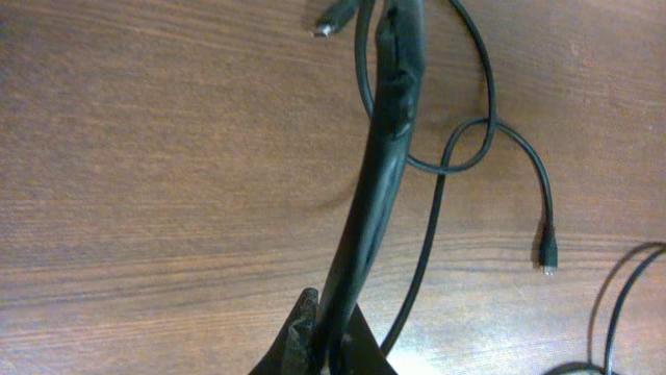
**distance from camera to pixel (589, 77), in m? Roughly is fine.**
0.36

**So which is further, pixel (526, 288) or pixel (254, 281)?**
pixel (526, 288)

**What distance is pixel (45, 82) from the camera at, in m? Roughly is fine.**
0.20

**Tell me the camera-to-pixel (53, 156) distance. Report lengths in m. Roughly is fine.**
0.20

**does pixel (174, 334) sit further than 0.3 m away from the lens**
Nope.

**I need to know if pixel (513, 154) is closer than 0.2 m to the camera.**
Nope.

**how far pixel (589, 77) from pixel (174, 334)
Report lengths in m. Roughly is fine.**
0.45

